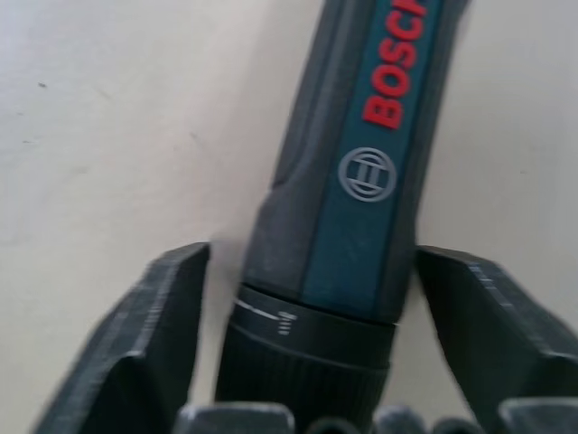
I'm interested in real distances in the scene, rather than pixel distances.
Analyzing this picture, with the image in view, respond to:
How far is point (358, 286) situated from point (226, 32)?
3.43 inches

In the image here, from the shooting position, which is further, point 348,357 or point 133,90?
point 133,90

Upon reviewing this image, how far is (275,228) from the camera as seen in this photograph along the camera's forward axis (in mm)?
81

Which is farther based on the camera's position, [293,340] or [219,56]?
[219,56]

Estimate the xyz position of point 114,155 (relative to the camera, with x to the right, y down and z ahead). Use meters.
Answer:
(-0.053, -0.018, 0.105)

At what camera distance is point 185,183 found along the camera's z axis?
0.339 ft

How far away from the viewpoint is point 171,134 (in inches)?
4.15

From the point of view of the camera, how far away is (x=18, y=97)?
0.108 meters

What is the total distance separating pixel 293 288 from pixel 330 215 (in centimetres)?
1.8

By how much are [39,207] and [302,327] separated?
0.086m

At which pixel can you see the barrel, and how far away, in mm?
(361, 200), 78 mm

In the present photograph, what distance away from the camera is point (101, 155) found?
0.105 metres

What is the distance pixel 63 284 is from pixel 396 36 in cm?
10.9

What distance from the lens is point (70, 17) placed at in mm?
112

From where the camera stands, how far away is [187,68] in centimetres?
10.8

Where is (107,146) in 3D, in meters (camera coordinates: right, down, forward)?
(-0.056, -0.020, 0.105)

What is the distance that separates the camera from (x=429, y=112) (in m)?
0.082
